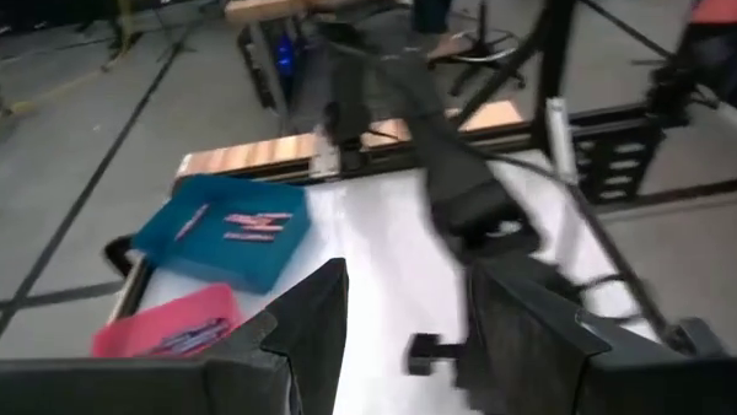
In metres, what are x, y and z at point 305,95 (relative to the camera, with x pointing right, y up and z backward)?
(-0.427, 0.757, -2.688)

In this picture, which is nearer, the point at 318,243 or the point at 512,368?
the point at 512,368

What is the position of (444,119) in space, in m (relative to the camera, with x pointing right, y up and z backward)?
(0.082, 0.095, -0.430)

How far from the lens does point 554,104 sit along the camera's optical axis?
0.694 meters

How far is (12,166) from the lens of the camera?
268.8cm

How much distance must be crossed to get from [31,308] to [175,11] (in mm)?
3871

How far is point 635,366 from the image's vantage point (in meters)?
0.048

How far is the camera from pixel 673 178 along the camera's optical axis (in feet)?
6.199

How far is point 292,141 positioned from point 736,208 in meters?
1.954

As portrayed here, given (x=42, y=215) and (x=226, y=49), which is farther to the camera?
(x=226, y=49)

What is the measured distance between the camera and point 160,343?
0.576 m

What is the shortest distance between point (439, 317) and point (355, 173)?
1.176ft

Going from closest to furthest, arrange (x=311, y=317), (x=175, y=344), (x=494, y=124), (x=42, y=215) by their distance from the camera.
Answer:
(x=311, y=317)
(x=175, y=344)
(x=494, y=124)
(x=42, y=215)

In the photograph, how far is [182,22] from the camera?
4472 millimetres

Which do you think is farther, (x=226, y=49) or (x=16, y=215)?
(x=226, y=49)

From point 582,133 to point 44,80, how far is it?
477.1 cm

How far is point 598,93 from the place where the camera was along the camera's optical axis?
2455 millimetres

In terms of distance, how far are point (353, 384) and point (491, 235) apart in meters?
0.276

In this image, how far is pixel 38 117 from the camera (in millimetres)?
3234

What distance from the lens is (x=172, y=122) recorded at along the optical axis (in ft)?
9.374

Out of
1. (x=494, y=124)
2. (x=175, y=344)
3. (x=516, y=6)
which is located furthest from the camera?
(x=516, y=6)

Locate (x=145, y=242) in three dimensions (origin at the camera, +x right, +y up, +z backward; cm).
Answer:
(-38.1, -6.0, -67.8)

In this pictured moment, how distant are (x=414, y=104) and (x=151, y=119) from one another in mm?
3050
